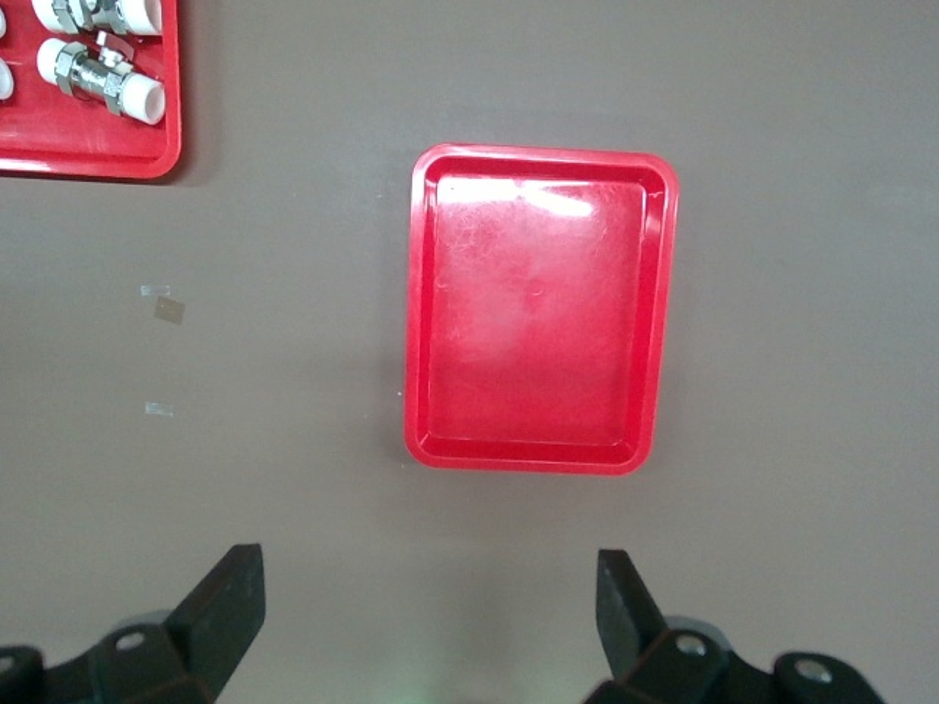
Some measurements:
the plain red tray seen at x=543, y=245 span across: 0.258 m
